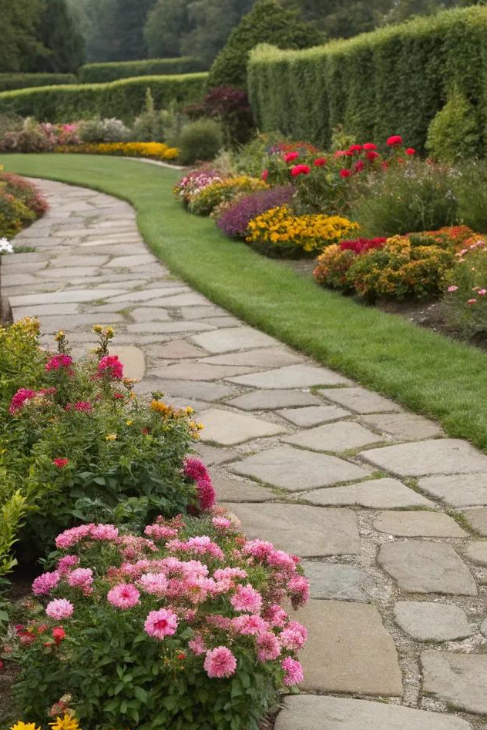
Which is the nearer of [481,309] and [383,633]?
[383,633]

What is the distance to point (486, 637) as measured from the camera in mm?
2735

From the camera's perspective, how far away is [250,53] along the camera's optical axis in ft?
66.9

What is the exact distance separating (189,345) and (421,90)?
6.64 meters

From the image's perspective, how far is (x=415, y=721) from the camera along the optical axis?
2.33 m

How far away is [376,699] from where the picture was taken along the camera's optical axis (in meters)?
2.44

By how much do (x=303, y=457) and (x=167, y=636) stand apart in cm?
221

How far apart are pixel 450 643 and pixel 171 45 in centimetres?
5283

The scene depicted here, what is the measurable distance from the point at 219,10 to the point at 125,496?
160 ft

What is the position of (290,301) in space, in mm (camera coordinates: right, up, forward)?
(340, 452, 7167)

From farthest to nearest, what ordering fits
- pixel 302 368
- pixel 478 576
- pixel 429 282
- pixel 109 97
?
1. pixel 109 97
2. pixel 429 282
3. pixel 302 368
4. pixel 478 576

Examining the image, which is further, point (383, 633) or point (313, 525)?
point (313, 525)

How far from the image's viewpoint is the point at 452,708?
2.39 m

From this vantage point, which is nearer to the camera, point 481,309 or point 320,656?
point 320,656

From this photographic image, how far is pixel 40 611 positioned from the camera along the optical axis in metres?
2.46

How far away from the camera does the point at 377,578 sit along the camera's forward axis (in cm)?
313

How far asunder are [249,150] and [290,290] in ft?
27.2

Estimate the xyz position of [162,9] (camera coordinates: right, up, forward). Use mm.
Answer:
(-4165, 18460, 52958)

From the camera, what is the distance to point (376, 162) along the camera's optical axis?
406 inches

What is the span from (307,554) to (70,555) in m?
0.96

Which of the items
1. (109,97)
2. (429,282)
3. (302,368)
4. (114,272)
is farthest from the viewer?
(109,97)

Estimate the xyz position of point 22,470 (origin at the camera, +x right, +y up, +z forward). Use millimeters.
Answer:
(-702, -335, 3199)

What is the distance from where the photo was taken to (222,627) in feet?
6.75
